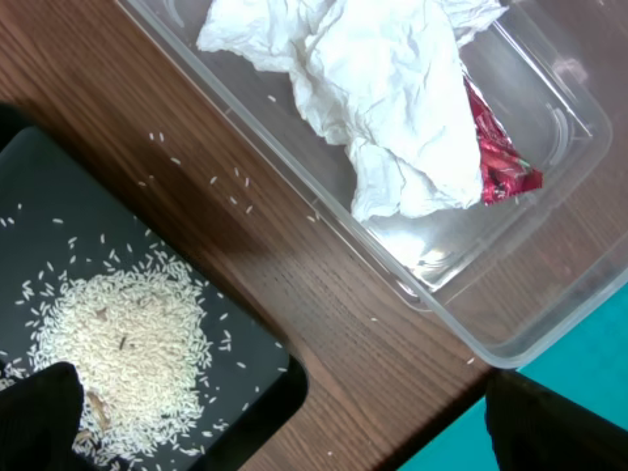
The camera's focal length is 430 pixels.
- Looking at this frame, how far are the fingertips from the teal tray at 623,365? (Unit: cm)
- ~35.4 centimeters
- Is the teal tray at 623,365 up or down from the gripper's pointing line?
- down
